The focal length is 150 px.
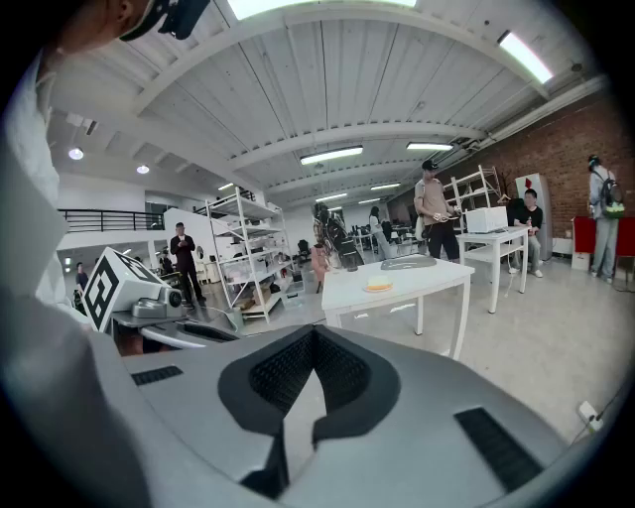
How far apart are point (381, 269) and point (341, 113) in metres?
2.528

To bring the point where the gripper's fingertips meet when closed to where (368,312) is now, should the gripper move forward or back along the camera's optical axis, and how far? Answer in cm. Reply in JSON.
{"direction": "forward", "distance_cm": 178.0}

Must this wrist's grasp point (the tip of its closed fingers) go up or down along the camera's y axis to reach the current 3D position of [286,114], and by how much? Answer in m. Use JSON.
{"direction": "up", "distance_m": 2.109}

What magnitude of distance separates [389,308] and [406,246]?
2990 mm

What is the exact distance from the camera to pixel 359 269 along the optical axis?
113.7 cm

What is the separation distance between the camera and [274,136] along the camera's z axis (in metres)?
2.205

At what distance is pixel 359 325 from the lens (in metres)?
1.628

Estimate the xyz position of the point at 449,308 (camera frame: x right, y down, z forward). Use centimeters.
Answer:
(158.1, 65.8, 137.5)

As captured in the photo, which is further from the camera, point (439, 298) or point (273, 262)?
point (273, 262)

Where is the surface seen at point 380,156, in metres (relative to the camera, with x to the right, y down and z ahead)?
(1.786, -2.685, 3.588)

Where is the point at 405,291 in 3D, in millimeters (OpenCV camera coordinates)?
(409, 178, 623)

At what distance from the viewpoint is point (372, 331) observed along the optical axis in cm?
147.2

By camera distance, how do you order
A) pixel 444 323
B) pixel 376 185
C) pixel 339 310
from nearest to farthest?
pixel 339 310
pixel 444 323
pixel 376 185

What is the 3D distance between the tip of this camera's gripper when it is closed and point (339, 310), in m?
0.611

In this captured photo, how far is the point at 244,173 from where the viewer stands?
3.151 meters

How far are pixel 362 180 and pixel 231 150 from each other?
431.2 centimetres

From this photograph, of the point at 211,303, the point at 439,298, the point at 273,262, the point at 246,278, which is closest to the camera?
the point at 439,298

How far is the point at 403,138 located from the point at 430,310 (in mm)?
3580

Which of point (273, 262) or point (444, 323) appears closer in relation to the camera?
point (444, 323)

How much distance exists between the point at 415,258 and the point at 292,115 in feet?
8.260

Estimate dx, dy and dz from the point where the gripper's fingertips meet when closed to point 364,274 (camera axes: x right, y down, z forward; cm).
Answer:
(33.3, 9.4, 87.7)

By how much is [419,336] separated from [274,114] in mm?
3289

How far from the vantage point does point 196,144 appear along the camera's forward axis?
5.627 feet

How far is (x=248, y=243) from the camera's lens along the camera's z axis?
6.709ft

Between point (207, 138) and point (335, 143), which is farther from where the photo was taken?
point (335, 143)

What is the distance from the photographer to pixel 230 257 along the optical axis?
2335 millimetres

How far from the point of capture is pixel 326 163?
367.4cm
